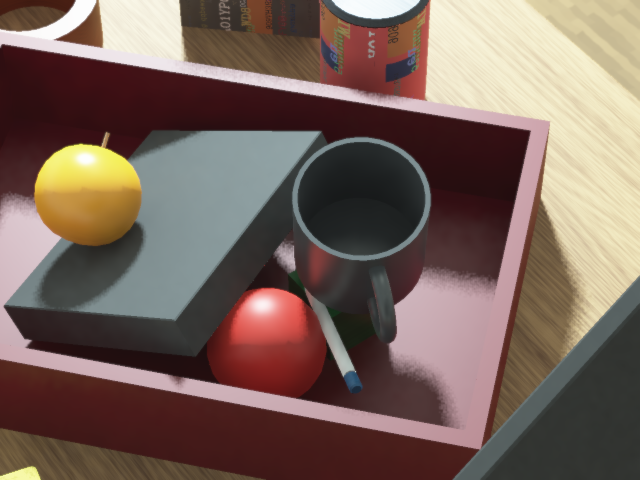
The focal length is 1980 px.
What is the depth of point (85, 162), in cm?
120.4
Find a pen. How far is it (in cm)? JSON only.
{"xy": [335, 344], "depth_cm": 118.2}
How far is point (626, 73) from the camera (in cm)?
268.0
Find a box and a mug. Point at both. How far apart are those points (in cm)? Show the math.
Box: at (172, 245), depth: about 121.0 cm
Mug: at (361, 219), depth: about 123.2 cm
Offset in the image plane: about 11.7 cm
Depth offset = 123.2 - 121.0 = 2.2 cm
Straight-line distance = sqrt(offset in the image plane^2 + depth offset^2) = sqrt(11.7^2 + 2.2^2) = 11.9 cm
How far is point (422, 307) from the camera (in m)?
1.272
